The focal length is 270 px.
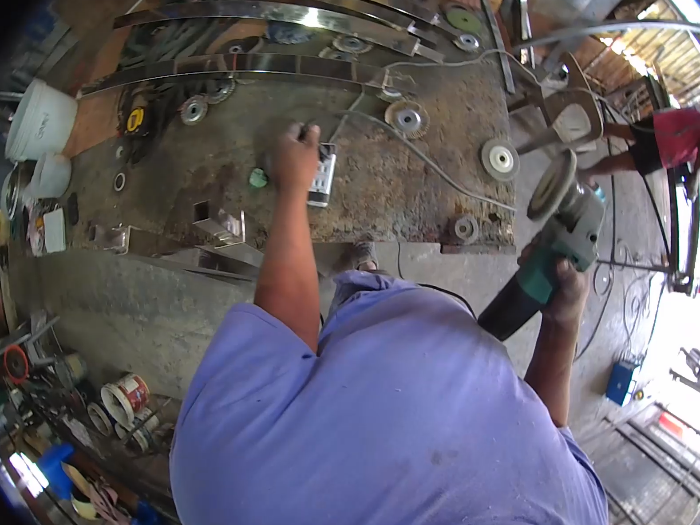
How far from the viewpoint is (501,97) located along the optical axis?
0.504 metres

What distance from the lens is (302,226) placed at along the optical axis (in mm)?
377

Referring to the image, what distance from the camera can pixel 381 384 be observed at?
199 mm

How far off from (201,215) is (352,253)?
3.206 feet

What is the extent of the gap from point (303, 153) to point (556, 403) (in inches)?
20.97

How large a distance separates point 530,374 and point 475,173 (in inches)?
16.48

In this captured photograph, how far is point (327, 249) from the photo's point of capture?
1269 mm

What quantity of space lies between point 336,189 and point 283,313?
298mm

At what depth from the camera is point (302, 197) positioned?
37.7 centimetres

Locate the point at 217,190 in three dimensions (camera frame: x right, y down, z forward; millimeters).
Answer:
(-292, -157, 537)

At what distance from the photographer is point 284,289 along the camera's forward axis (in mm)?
341

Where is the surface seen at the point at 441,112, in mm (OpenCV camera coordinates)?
(196, -335, 515)

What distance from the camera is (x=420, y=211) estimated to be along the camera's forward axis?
0.537 m

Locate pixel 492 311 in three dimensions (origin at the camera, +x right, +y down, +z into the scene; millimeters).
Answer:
(200, 69, 345)

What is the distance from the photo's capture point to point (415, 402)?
18.5 centimetres

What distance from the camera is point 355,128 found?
51.9 cm
